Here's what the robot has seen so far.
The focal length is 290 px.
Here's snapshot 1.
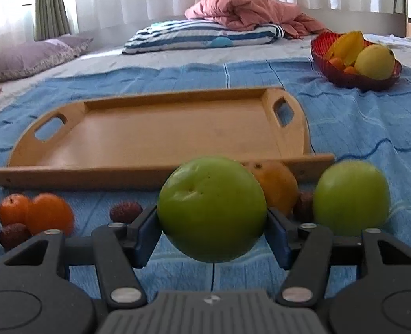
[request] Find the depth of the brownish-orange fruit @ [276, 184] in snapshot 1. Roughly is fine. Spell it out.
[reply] Twenty-one centimetres
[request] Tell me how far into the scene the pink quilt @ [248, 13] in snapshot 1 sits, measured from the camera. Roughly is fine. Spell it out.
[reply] One hundred twelve centimetres
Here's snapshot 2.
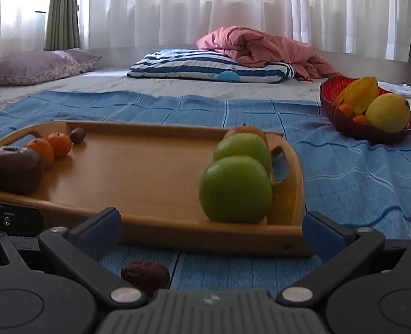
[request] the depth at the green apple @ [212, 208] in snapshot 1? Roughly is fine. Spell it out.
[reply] Twelve centimetres
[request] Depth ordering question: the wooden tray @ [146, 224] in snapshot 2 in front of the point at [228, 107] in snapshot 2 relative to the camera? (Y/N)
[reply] Y
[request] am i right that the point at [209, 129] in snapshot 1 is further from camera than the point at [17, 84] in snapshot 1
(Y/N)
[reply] N
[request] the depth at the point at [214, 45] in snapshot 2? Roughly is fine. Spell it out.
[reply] One hundred twenty-six centimetres
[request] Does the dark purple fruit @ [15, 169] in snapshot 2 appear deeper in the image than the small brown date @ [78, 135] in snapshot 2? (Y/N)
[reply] N
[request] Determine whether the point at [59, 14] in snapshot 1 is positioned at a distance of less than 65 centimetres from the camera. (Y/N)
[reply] N
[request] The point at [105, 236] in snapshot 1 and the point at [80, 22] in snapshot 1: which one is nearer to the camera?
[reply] The point at [105, 236] in snapshot 1
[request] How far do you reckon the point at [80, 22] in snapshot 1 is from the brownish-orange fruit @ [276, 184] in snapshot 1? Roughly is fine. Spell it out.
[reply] One hundred ninety-one centimetres
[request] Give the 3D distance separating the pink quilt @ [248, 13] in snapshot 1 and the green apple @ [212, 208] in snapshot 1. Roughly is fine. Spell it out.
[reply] One hundred twenty-two centimetres
